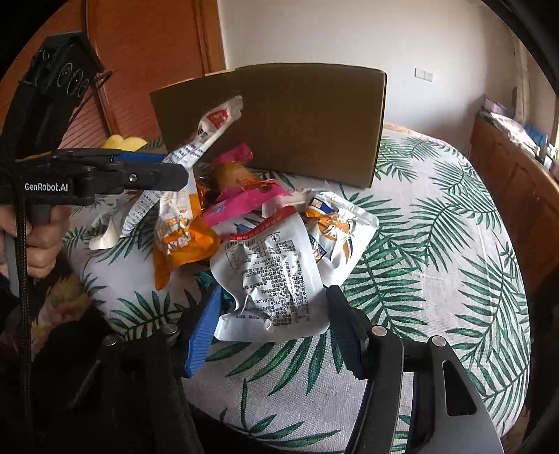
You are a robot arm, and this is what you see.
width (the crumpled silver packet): 55 millimetres
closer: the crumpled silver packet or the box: The crumpled silver packet
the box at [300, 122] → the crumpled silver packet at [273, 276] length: 154 millimetres
